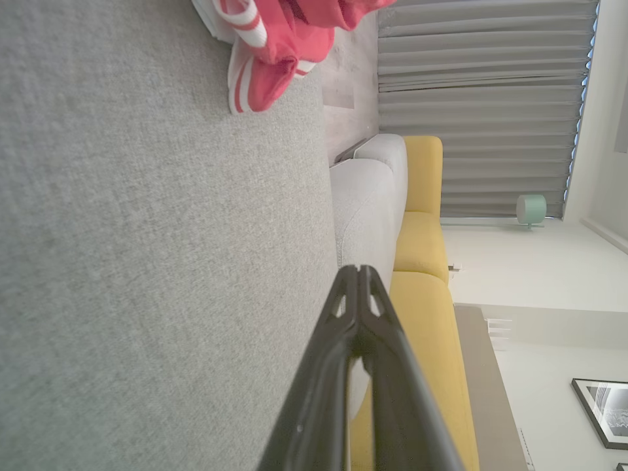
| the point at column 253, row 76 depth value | 0.17 m. |
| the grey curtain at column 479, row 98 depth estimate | 3.16 m. |
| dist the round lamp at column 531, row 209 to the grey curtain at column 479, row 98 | 1.27 m. |
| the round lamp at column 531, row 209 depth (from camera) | 2.87 m. |
